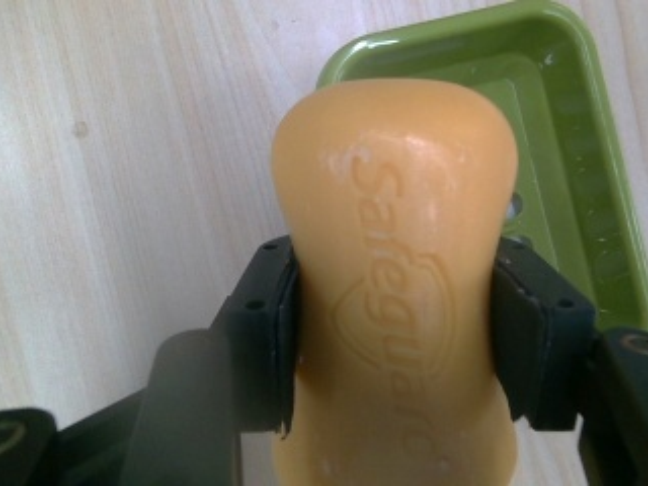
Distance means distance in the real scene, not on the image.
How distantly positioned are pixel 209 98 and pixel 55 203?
0.071 m

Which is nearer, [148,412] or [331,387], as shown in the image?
[148,412]

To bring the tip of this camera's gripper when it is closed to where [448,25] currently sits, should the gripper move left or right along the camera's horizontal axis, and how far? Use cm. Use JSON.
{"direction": "right", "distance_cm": 2.4}

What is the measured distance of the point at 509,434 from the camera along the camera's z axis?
8.6 cm

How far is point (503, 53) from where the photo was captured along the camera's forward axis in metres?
0.159

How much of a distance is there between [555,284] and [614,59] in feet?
0.488

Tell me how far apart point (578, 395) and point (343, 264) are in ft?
0.146

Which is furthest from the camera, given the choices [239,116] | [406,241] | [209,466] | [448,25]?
[239,116]

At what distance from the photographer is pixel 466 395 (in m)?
0.080

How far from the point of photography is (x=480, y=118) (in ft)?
0.256

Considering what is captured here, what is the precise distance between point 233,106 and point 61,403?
0.132 meters

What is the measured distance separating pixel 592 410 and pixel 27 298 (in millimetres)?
189

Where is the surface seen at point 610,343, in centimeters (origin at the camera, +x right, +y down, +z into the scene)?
(4.4, 1.5, 6.4)

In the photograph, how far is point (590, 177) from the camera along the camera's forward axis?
147 mm

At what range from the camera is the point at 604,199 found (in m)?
0.143

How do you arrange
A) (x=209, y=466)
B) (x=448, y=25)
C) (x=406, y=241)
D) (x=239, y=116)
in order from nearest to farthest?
(x=209, y=466) < (x=406, y=241) < (x=448, y=25) < (x=239, y=116)

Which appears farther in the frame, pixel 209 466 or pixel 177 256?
pixel 177 256

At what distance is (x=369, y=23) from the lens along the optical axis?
0.563 ft

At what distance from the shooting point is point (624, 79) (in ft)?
0.561

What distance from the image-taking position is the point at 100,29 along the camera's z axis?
0.575 ft

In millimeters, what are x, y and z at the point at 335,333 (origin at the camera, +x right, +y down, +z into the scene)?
(2, 17, 81)

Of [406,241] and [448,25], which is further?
[448,25]

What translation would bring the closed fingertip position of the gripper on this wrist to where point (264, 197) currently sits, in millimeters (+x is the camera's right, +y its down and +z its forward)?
(-39, -24, 62)

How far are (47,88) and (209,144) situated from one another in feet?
0.216

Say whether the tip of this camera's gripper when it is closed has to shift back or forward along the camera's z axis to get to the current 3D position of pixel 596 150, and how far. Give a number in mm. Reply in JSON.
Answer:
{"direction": "forward", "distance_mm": 29}

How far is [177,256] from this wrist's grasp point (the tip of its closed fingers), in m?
0.095

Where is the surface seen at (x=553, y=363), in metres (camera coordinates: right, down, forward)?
(0.037, 0.019, 0.068)
